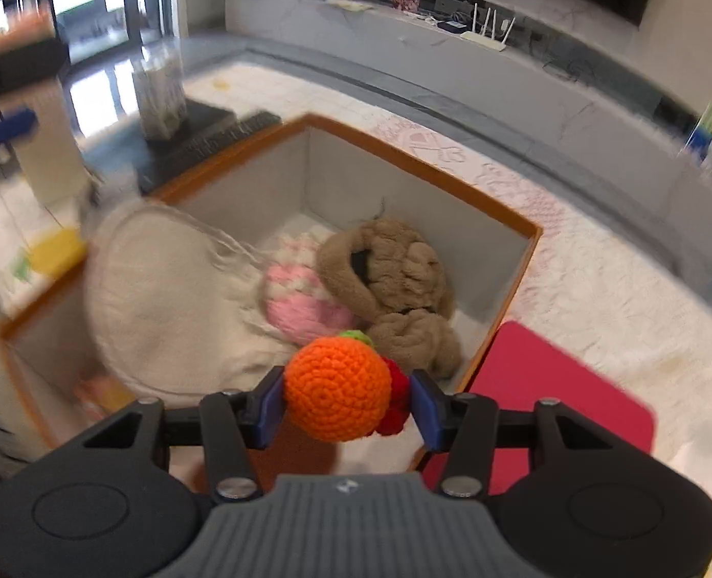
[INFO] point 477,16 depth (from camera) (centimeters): 134.9
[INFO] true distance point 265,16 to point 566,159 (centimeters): 178.2
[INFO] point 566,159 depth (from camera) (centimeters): 138.3
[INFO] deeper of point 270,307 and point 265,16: point 265,16
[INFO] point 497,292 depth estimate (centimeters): 29.0
